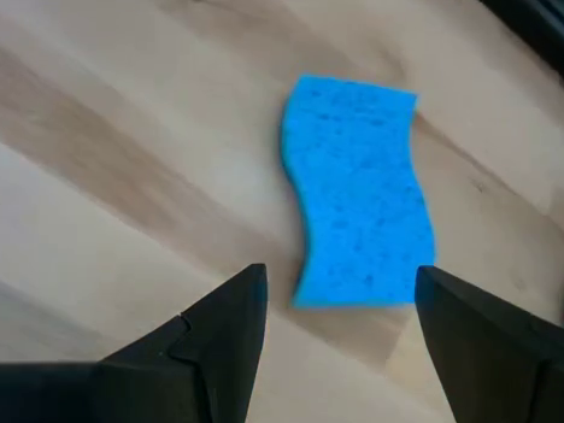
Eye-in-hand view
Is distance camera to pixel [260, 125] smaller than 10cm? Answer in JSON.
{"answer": false}
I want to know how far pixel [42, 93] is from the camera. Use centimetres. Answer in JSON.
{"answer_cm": 16.5}
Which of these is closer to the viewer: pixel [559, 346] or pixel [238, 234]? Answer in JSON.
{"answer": "pixel [559, 346]"}
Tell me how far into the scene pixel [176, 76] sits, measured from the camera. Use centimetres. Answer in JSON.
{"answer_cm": 18.0}
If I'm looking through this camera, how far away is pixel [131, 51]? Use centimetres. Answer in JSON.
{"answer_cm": 17.6}
